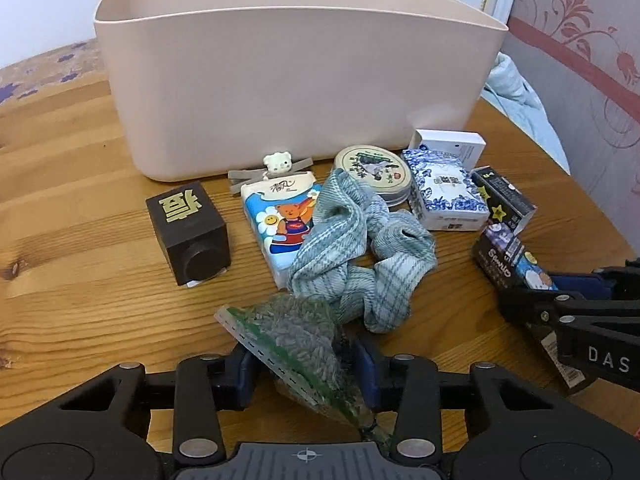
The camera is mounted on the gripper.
I'm trying to figure out if the round tin @ (372, 169) or the dark cube box @ (188, 237) is closer to the camera. Which?
(1) the dark cube box
(2) the round tin
1
I'm trying to figure out if the tall beige bin @ (299, 76) or the blue-white patterned box @ (447, 193) is closer to the camera. Which?
(1) the tall beige bin
(2) the blue-white patterned box
1
I'm trying to figure out if the bear tissue pack @ (281, 221) or the small bear clip @ (276, 163) is closer to the camera. Which?
(1) the small bear clip
(2) the bear tissue pack
2
I'm trying to figure out if the round wooden table @ (36, 236) or the plaid cloth @ (358, 250) is closer to the camera. Which?
(1) the plaid cloth
(2) the round wooden table
1
teleop here, will the dark cube box @ (188, 237) fit between the pads at 7 cm open?
(1) No
(2) Yes
2
